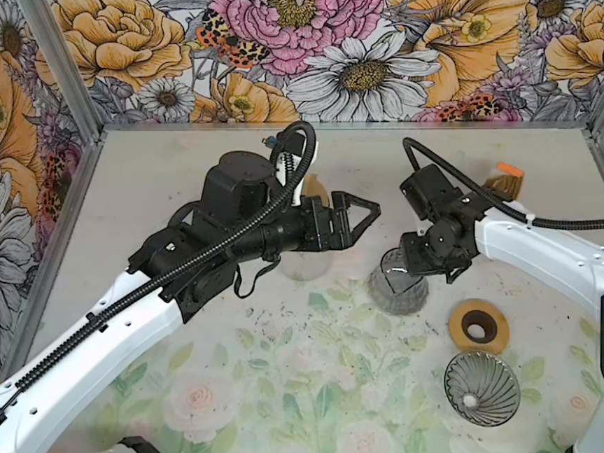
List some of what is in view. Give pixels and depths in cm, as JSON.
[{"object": "grey glass dripper", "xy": [481, 386], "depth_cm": 82.9}]
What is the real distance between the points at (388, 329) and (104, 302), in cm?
55.9
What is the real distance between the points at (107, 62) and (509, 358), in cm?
99.0
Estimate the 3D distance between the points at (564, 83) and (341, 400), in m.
0.85
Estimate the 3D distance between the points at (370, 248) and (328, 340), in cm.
20.6
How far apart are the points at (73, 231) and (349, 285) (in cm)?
55.8
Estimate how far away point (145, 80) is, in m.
1.20
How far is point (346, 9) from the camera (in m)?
1.06
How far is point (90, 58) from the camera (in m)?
1.15
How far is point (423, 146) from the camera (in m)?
0.70
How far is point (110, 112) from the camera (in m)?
1.27
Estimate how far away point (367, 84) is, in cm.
120.2
